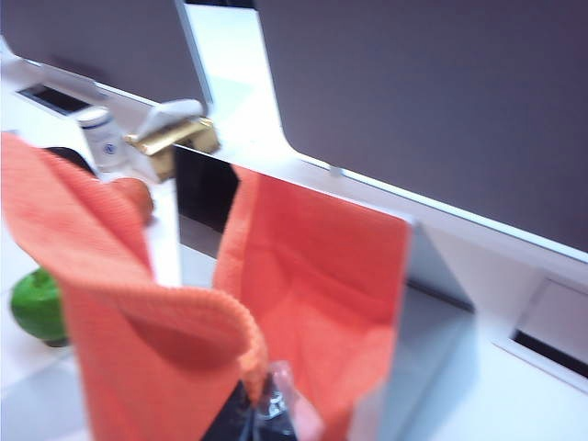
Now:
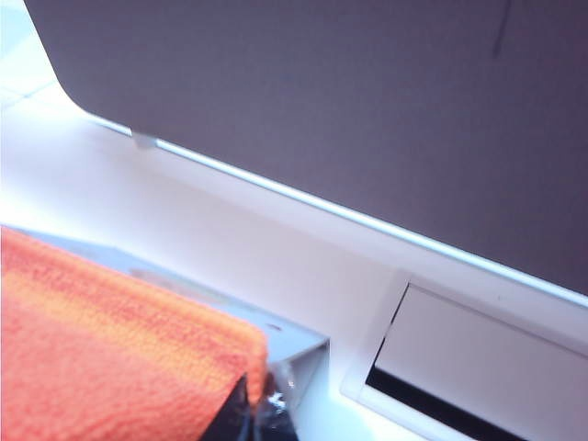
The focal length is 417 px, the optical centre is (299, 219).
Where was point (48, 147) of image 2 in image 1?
[271, 175]
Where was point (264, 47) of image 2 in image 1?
[440, 105]
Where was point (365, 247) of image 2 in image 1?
[510, 251]
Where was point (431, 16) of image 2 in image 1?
[564, 84]
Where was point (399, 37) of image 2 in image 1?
[541, 97]
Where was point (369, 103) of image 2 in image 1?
[518, 140]
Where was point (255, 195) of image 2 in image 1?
[419, 210]
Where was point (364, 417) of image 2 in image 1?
[508, 358]
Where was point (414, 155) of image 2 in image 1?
[553, 178]
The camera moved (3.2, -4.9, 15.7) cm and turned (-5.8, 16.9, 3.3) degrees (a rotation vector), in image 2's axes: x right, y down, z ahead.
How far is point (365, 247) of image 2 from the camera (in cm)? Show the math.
Same point in image 1: (510, 251)
Lens distortion: small
Corrected for the turn = (510, 251) rotated by (5.8, -16.9, -3.3) degrees = (372, 200)
Parallax in y = 200 - 247 = -47 px
Pixels from centre = 200 - 219 = -19 px
Depth = (focal length * move down - pixels from centre * move ahead) / parallax = (417 * (-4.9) - (-19) * 15.7) / (-47) = (-2043.3 - (-298.3)) / (-47) = -1745 / (-47) = 37.1 cm
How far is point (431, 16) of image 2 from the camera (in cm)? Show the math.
Same point in image 1: (564, 84)
Lens distortion: small
Corrected for the turn = (564, 84) rotated by (5.8, -16.9, -3.3) degrees = (413, 45)
Parallax in y = 45 - 16 = 29 px
Pixels from centre = 45 - 219 = -174 px
Depth = (focal length * move down - pixels from centre * move ahead) / parallax = (417 * (-4.9) - (-174) * 15.7) / 29 = (-2043.3 - (-2731.8)) / 29 = 688.5 / 29 = 23.7 cm
